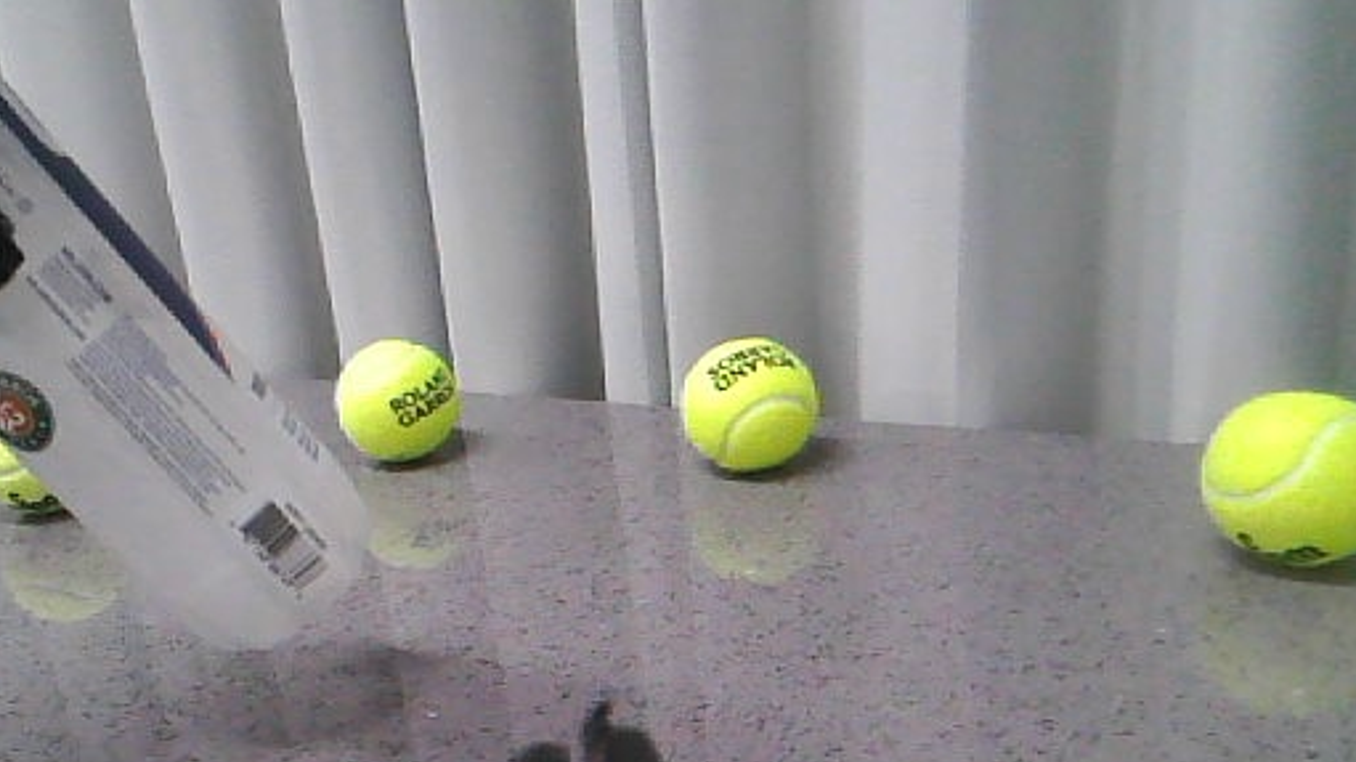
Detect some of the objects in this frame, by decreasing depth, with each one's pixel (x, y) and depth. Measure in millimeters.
1. yellow tennis ball: [396, 399]; 700 mm
2. yellow tennis ball: [749, 404]; 626 mm

